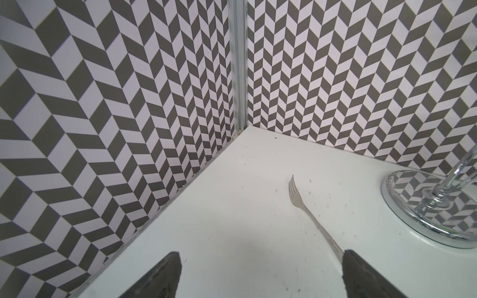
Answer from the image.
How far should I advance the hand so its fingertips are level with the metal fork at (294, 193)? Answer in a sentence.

Along the tool axis, the metal fork at (294, 193) sits beyond the tool tip by 18.4 centimeters.

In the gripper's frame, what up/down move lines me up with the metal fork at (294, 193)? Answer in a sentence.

The up/down offset of the metal fork at (294, 193) from the tool axis, in the gripper frame, is 10.4 centimeters down.

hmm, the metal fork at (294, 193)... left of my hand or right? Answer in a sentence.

Horizontally, the metal fork at (294, 193) is offset from the gripper to the right.

